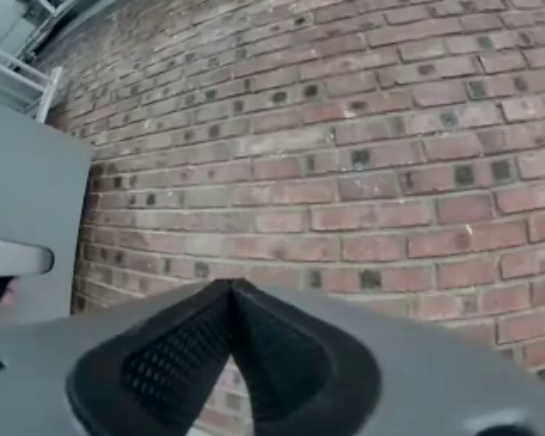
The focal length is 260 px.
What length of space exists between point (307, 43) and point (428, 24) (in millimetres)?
312

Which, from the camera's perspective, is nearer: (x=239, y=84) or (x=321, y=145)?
(x=321, y=145)

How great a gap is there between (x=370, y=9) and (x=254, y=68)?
35.6cm

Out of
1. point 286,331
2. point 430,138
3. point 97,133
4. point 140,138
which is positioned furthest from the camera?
point 97,133

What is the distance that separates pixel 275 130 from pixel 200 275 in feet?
1.27

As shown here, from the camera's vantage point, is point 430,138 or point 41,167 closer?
point 430,138

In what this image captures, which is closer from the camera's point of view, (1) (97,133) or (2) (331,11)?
(2) (331,11)

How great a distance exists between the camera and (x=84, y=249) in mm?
752

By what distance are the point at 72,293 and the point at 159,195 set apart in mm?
518

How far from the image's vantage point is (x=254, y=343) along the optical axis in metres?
0.10

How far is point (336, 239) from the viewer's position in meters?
0.52

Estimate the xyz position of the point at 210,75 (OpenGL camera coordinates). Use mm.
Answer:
(-177, 415, -658)

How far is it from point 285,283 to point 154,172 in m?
0.47

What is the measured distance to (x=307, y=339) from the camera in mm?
76

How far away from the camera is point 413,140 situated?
0.48 m

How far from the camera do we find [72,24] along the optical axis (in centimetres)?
115.9

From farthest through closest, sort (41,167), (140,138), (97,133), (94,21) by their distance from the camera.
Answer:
(94,21), (97,133), (140,138), (41,167)

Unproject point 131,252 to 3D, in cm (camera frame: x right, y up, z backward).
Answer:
(-39.4, -11.5, -67.8)

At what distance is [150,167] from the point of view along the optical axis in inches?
27.22

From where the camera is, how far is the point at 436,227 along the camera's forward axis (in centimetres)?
46.1

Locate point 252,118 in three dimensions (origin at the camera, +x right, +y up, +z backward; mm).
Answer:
(-45, 245, -599)

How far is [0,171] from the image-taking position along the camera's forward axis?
1.418 feet

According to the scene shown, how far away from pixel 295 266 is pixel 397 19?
2.091 feet
